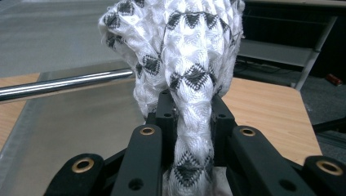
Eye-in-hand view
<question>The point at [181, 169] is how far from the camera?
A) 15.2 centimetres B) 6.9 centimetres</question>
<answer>B</answer>
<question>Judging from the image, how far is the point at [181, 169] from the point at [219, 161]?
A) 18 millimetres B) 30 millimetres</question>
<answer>A</answer>
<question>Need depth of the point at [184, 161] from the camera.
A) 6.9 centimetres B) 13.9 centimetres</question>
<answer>A</answer>
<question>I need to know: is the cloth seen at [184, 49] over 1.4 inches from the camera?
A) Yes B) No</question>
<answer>A</answer>
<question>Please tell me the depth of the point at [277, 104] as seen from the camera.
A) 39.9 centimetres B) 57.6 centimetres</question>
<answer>A</answer>
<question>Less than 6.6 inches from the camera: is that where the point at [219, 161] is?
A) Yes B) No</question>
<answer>A</answer>
